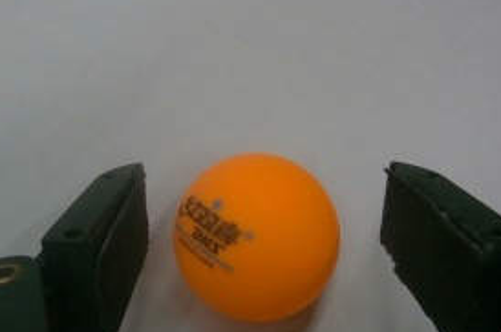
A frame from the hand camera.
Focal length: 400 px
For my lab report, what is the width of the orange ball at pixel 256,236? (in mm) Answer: 38 mm
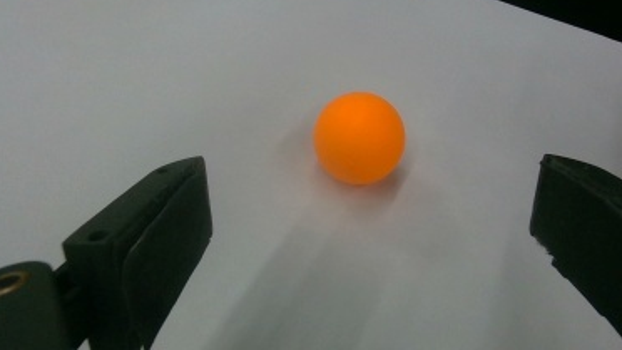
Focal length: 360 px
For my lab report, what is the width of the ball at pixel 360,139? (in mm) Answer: 38 mm
